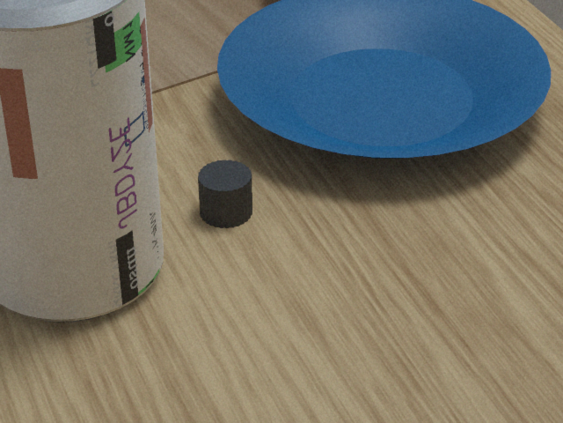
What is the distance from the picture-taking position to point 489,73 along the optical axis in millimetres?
566

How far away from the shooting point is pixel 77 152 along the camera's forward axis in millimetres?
409

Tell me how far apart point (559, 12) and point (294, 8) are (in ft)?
2.22

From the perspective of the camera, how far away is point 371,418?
0.42 m

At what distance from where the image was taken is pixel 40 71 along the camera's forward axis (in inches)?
15.29

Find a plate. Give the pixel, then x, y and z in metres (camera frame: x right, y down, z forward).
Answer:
(384,74), at (0.045, -0.060, 0.576)

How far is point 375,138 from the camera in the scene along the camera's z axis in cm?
53.6

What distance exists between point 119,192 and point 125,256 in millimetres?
27

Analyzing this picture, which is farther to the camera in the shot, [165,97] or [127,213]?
[165,97]

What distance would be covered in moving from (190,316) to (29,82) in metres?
0.11

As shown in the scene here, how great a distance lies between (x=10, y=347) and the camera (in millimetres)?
444

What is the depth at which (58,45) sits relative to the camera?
385 mm

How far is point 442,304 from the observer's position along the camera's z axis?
1.512 ft

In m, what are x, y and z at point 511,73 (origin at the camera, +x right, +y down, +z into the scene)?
(0.098, -0.059, 0.558)

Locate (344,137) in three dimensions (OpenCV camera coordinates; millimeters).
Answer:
(26, -30, 537)

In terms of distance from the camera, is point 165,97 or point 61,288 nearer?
point 61,288

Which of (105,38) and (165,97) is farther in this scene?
(165,97)

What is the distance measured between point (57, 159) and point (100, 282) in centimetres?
5.4
